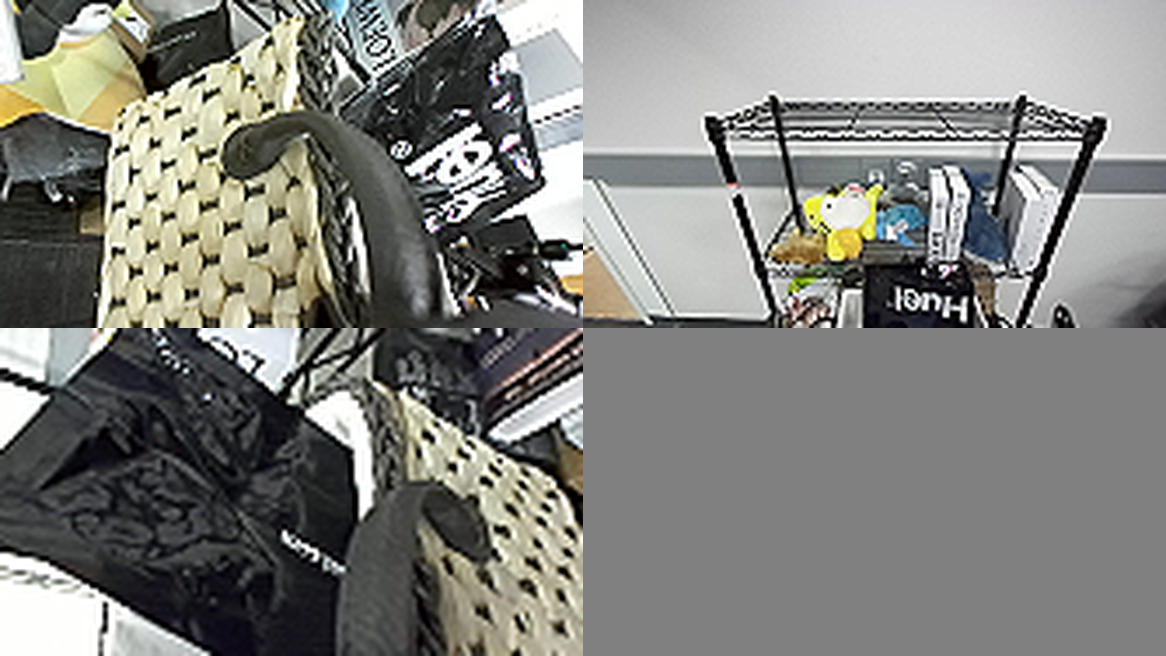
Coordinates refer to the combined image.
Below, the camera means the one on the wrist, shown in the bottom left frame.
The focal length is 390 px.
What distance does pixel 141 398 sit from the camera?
7.88 inches

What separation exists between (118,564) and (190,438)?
0.074 meters

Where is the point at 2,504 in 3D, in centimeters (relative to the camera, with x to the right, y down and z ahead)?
(-11.9, 0.5, 15.5)

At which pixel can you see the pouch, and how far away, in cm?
(190, 514), 19.1 cm

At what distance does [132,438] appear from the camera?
0.626 ft

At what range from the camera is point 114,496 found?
0.177m

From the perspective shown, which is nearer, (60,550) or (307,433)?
(60,550)

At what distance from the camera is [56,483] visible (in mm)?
167

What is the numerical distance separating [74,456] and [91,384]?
40 millimetres

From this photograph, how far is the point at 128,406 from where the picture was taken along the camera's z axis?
0.195 m

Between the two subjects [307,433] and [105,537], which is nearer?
[105,537]

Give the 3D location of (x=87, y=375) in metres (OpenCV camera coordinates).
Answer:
(-0.101, -0.058, 0.191)

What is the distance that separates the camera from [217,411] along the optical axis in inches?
8.61

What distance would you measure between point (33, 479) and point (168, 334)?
0.109 m

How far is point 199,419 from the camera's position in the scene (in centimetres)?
21.2

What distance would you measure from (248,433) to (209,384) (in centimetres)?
3.6

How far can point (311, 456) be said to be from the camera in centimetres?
23.7
